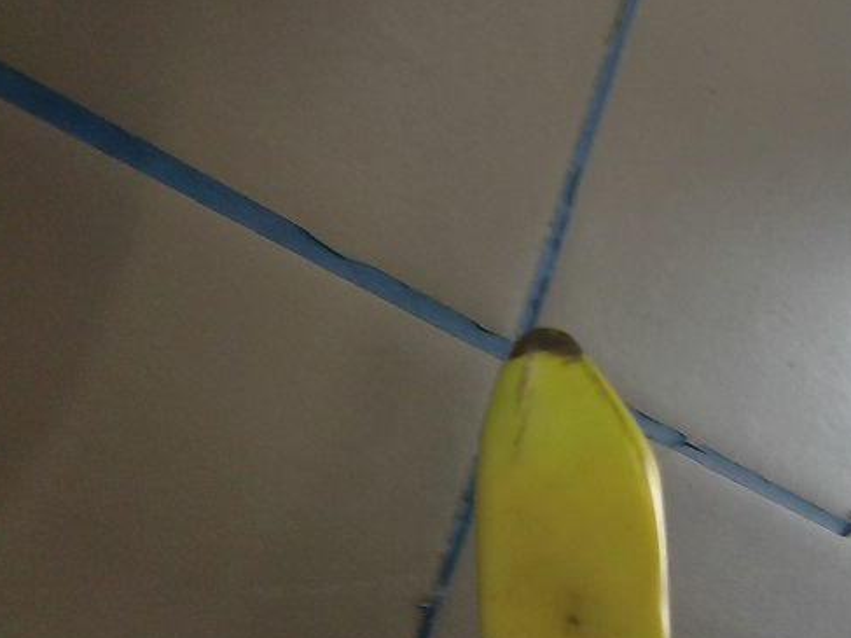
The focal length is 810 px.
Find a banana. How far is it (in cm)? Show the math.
Location: (570, 527)
Opposite edges: (477, 513), (661, 506)
Size in pixels = √((661 − 477)² + (513 − 506)²) = 184 px
Physical size ≈ 3.3 cm
Distance from the camera = focal length × physical size / size in pixels = 810 × 3.3 / 184 = 14.5 cm
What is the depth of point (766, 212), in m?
0.507
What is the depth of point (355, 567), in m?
0.332
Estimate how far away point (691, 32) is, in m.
0.459
